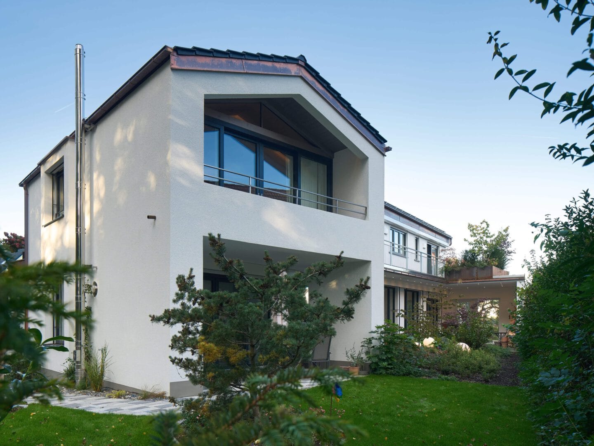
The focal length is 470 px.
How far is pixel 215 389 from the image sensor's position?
5.00 m

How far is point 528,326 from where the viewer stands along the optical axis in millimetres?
8516

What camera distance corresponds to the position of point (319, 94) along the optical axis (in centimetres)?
1195

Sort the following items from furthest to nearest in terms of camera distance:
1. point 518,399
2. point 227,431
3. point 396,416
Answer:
point 518,399, point 396,416, point 227,431

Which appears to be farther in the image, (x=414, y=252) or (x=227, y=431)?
(x=414, y=252)

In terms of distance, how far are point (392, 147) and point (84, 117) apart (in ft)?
27.2

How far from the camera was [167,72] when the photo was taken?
9133 millimetres

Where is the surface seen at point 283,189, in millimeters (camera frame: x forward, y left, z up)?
(12547, 358, 899)

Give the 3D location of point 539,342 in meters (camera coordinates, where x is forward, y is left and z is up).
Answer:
(3.49, -1.80, -0.89)

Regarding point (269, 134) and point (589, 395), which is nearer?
point (589, 395)

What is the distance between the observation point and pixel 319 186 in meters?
13.8

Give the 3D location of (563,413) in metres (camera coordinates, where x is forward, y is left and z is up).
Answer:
(3.98, -2.26, -1.62)

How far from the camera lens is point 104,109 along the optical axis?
429 inches

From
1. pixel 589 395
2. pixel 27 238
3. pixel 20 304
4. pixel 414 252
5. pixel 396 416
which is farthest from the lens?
pixel 414 252

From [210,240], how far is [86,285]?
638 centimetres

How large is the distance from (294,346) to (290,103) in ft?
27.8

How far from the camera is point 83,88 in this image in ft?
35.3

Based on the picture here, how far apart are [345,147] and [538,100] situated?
1119cm

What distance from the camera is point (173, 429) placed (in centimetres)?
112

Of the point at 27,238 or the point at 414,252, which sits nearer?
the point at 27,238

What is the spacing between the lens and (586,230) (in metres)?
3.66

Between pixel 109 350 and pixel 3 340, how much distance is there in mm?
10192

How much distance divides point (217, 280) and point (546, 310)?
7772 millimetres
